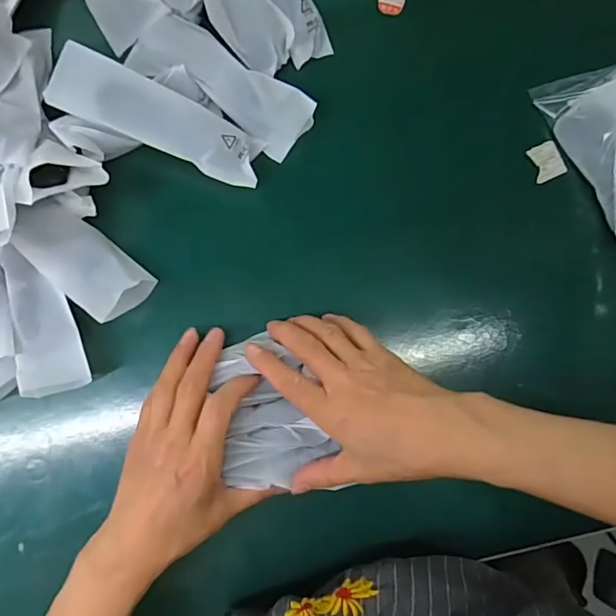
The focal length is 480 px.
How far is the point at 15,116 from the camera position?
0.339 m

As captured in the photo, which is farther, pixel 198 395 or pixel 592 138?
pixel 592 138

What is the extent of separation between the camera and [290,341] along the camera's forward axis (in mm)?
341

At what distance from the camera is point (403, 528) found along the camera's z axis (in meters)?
0.396

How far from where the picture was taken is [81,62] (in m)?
0.340

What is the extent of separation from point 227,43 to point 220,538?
403 mm

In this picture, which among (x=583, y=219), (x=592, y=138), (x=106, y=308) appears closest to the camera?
(x=106, y=308)

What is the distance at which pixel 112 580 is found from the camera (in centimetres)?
29.4

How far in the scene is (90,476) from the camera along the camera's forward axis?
0.377 metres

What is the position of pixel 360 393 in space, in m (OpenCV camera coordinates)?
(0.034, 0.056, 0.312)

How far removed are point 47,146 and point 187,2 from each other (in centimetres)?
15.8

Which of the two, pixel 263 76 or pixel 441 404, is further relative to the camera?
pixel 263 76

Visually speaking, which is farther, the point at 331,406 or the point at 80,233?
the point at 80,233

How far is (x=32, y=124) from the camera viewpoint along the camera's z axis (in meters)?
0.341

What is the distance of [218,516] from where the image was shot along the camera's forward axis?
0.325 metres

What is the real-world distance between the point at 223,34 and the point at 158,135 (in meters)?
0.104

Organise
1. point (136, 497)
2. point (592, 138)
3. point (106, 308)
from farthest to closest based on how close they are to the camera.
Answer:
point (592, 138) > point (106, 308) > point (136, 497)

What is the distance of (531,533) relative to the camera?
354 millimetres

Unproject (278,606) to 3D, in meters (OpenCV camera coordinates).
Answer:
(-0.020, 0.206, 0.332)

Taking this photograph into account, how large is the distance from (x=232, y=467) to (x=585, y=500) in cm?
22.1

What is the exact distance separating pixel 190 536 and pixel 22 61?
0.361 m

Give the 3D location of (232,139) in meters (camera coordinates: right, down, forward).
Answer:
(-0.058, -0.129, 0.367)

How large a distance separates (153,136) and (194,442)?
22.3cm
